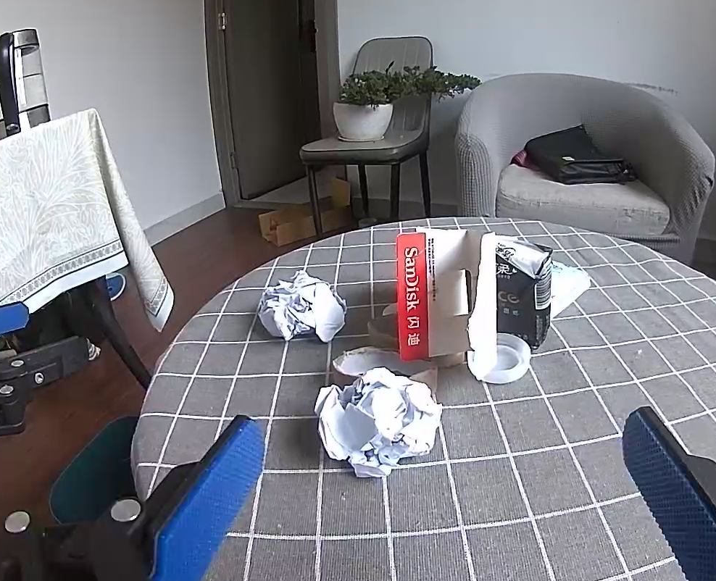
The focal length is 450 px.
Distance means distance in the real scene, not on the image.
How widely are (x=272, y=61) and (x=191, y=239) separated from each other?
1.222 metres

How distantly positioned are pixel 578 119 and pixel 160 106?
193.6 cm

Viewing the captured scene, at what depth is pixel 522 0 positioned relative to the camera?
1.305 metres

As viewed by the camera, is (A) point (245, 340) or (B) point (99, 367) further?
(B) point (99, 367)

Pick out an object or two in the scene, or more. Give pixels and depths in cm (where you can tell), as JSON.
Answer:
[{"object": "white tape roll", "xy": [501, 359]}, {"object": "black carton", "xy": [525, 290], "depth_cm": 24.8}, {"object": "grey checked cloth", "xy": [516, 558], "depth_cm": 15.3}]

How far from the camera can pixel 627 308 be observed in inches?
11.85

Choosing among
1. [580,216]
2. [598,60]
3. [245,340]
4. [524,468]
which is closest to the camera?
[524,468]

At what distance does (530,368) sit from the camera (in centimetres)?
26.2

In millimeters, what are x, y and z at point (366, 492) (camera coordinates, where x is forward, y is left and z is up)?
(199, -1, -96)

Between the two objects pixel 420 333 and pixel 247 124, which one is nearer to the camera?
pixel 420 333

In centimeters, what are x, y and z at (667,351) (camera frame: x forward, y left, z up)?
(24.9, -20.9, -4.4)

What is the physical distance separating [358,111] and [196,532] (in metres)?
1.534

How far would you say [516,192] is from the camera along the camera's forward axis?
1.072 metres

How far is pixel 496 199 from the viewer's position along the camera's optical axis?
108.3cm

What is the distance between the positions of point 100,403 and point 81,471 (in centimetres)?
66.0

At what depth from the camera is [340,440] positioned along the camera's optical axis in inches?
8.13

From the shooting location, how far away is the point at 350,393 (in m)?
0.229

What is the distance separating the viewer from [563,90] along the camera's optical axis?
1.317 m
